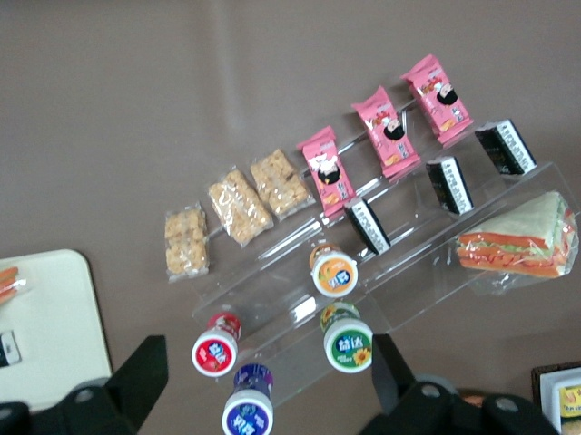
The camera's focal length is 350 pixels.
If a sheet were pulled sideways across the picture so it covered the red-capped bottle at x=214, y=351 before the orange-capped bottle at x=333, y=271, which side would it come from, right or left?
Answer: Left.
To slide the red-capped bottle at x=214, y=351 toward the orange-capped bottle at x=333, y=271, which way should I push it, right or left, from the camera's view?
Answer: Right.
